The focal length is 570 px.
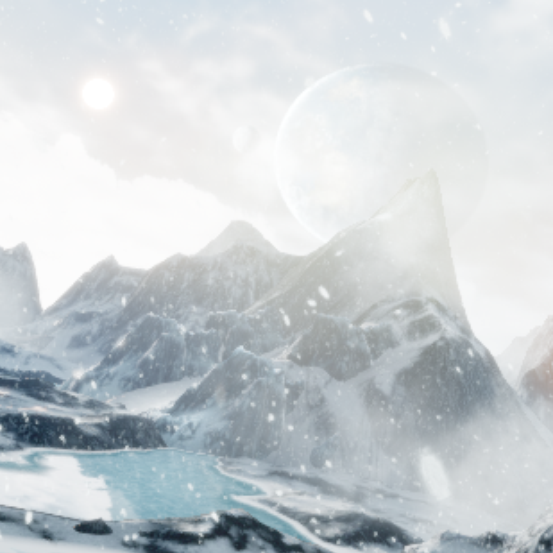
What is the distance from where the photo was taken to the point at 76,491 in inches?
770

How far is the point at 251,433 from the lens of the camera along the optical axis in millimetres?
35896

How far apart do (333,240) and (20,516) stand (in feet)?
193

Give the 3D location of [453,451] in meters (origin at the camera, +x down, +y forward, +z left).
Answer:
(10.57, 38.05, -11.16)

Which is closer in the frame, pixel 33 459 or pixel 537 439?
pixel 33 459

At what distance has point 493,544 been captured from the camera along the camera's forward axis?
59.8 ft

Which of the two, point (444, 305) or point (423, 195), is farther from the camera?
point (423, 195)

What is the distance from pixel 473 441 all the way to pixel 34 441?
87.5 feet

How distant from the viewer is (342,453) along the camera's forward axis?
120ft

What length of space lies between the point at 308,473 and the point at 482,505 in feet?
39.5

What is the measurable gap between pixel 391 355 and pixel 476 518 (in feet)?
53.7

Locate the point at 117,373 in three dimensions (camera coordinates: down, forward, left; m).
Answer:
(7.18, 47.72, 12.35)

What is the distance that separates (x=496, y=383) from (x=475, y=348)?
340 centimetres

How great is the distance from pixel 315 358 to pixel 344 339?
105 inches

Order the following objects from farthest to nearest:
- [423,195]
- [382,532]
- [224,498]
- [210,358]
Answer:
[423,195], [210,358], [224,498], [382,532]

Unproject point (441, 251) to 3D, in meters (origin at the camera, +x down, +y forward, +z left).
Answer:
(-3.19, 67.96, -19.69)

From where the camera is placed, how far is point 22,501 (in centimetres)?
1686

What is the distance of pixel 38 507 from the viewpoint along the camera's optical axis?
16686 millimetres

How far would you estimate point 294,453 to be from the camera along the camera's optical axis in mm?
36435

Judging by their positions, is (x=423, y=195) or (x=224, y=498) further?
(x=423, y=195)

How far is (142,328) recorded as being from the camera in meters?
51.9

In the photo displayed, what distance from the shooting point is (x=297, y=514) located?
72.2ft

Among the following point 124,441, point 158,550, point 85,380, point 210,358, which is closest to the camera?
point 158,550
